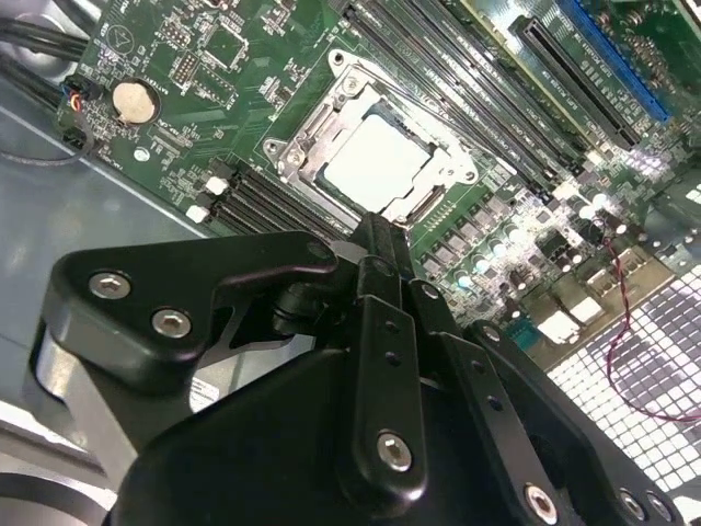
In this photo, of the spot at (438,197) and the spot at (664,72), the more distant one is the spot at (438,197).
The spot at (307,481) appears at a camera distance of 61 mm.
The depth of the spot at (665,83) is 194 mm.
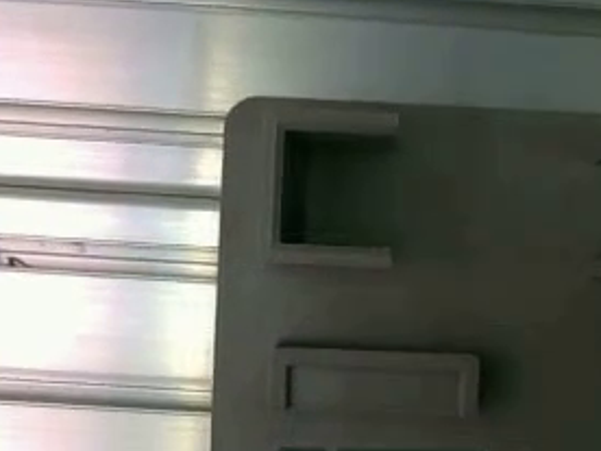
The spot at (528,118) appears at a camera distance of 248 mm.
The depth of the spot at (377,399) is 237 mm.
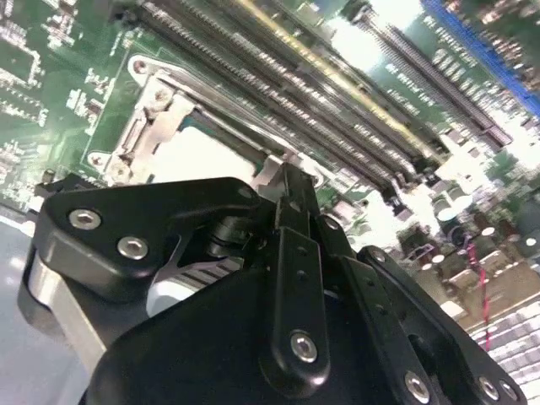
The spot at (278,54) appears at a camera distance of 135 mm.
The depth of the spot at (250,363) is 63 mm.
